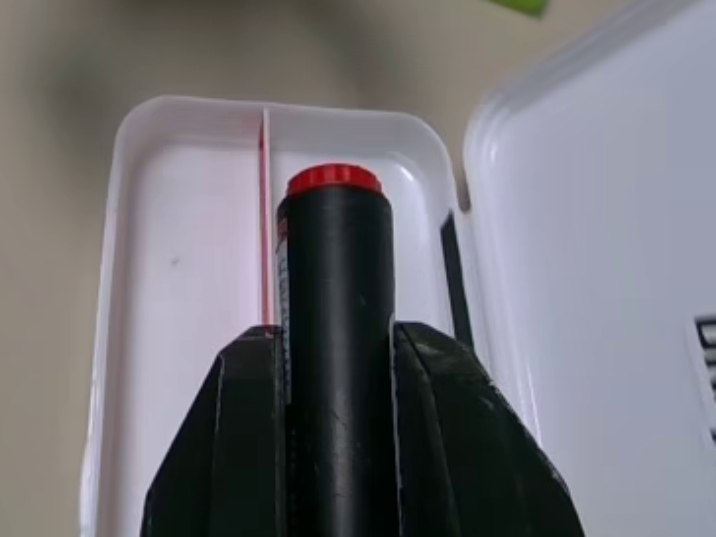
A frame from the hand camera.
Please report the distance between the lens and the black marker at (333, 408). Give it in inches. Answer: 4.5 inches
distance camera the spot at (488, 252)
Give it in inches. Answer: 7.7 inches
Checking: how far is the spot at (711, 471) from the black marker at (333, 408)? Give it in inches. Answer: 3.1 inches
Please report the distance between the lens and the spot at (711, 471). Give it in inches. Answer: 5.8 inches
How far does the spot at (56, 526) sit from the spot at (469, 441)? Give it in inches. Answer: 4.1 inches
